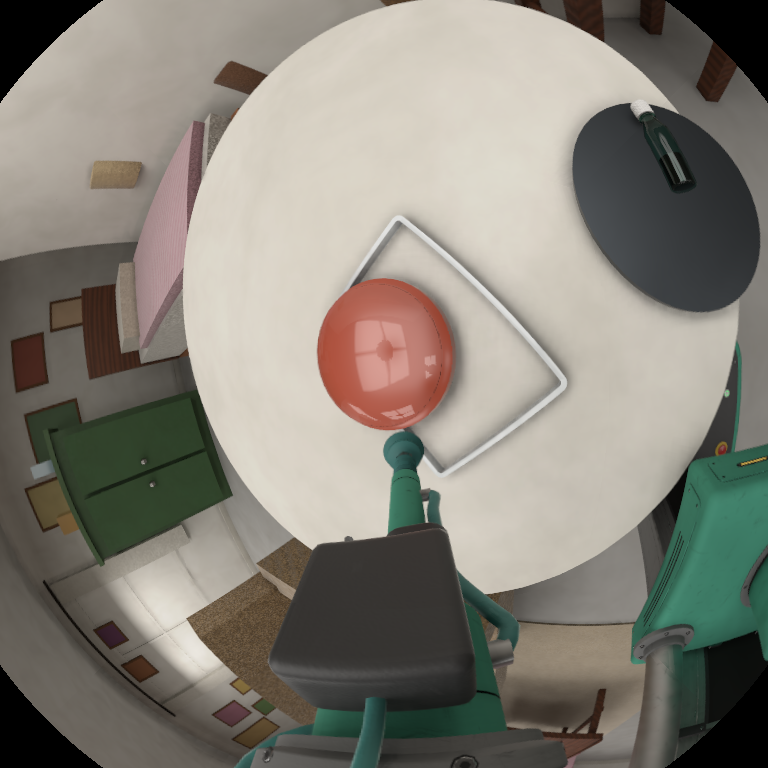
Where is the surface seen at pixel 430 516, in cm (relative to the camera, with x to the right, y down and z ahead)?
(2.2, 6.2, 12.3)

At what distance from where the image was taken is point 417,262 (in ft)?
1.026

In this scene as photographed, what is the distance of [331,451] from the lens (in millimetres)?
471

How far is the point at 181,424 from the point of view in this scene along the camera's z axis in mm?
2447

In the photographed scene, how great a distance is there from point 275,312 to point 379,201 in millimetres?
267

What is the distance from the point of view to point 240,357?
580 millimetres

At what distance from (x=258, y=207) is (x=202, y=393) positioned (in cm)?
59.3

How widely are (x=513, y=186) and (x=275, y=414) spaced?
0.543 m

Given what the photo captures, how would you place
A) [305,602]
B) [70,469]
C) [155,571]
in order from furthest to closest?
1. [155,571]
2. [70,469]
3. [305,602]

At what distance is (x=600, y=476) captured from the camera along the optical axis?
243mm

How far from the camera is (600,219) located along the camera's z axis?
0.181 metres

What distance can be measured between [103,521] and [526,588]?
3412 millimetres

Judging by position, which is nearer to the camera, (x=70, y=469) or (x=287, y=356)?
(x=287, y=356)

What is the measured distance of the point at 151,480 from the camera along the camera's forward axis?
2.069 metres

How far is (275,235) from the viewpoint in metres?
0.437

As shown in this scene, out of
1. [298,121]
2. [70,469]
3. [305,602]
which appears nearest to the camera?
[305,602]

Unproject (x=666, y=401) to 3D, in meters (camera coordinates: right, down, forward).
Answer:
(0.285, 0.018, 0.189)

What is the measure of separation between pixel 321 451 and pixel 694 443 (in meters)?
0.545

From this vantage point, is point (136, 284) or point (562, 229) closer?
point (562, 229)

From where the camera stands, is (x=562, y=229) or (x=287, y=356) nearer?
(x=562, y=229)

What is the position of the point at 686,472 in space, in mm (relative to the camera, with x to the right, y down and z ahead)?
(816, 239, 434)

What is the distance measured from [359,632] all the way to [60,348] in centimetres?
400.8

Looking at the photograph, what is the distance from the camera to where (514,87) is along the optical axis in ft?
0.586
